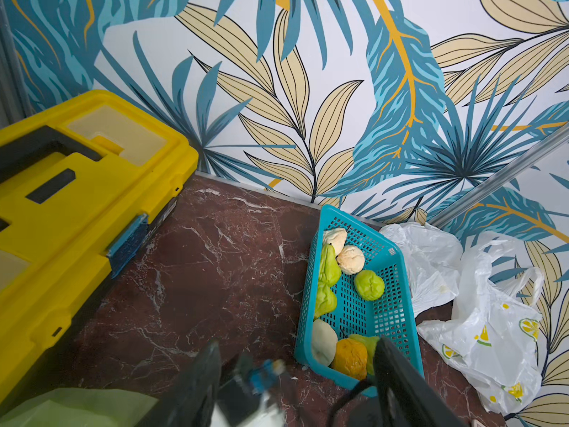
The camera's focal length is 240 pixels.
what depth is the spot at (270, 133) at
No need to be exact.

approximately 22 inches

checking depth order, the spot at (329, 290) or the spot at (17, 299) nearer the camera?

the spot at (17, 299)

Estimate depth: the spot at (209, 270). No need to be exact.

approximately 19 inches

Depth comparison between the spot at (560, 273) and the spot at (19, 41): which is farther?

the spot at (560, 273)

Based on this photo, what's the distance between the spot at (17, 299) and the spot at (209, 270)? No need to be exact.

approximately 11 inches

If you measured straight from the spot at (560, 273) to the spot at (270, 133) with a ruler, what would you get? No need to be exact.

approximately 33 inches

